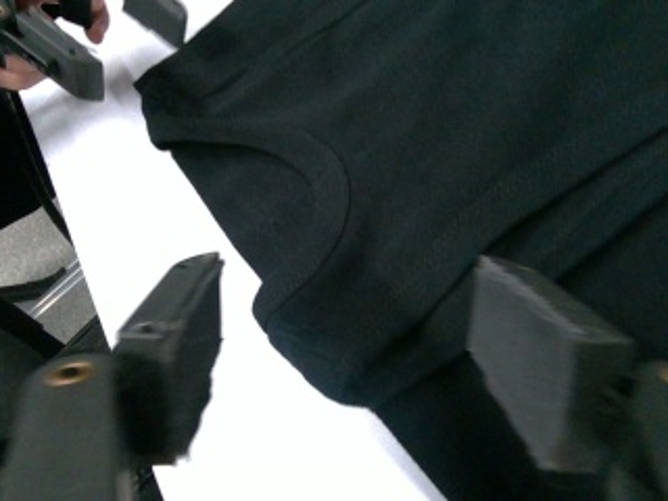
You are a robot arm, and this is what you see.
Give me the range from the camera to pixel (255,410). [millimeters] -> 161
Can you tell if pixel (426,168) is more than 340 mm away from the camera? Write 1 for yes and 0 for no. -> 0
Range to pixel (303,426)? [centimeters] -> 15.2
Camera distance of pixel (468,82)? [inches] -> 7.5
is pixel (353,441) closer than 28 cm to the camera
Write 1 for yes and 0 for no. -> 1
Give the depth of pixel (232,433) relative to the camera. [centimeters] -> 16.1
